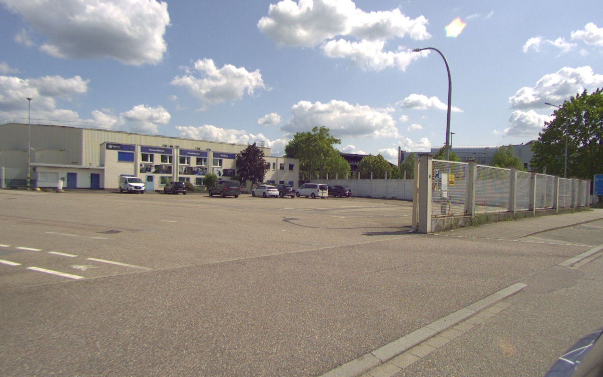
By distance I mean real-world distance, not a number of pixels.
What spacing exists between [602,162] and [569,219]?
26164mm

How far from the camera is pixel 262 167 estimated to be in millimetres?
54010

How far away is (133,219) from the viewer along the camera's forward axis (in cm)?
1328

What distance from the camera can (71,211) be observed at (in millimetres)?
15677

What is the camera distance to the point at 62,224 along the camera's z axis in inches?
463

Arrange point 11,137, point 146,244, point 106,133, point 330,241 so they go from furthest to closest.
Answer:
1. point 11,137
2. point 106,133
3. point 330,241
4. point 146,244

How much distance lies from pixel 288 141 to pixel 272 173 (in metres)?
7.98

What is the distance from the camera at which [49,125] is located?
56.7 meters

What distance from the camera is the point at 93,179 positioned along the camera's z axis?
44.6m

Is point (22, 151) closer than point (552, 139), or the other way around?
point (552, 139)

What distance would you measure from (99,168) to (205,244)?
4441 centimetres

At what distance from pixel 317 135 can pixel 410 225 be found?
1973 inches

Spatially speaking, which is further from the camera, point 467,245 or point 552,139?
point 552,139

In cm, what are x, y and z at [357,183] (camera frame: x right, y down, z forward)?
(850, -73, 5118)

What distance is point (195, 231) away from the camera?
34.5ft

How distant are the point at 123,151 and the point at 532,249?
4803 centimetres

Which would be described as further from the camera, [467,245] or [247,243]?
[467,245]

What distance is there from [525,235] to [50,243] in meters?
13.5

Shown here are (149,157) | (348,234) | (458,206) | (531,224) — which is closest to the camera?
(348,234)

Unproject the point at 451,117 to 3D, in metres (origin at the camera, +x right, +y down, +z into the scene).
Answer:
(5.86, -2.67, 13.36)

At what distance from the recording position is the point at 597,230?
557 inches

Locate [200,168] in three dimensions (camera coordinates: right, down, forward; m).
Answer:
(-15.61, -2.95, 52.24)

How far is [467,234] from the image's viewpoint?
434 inches
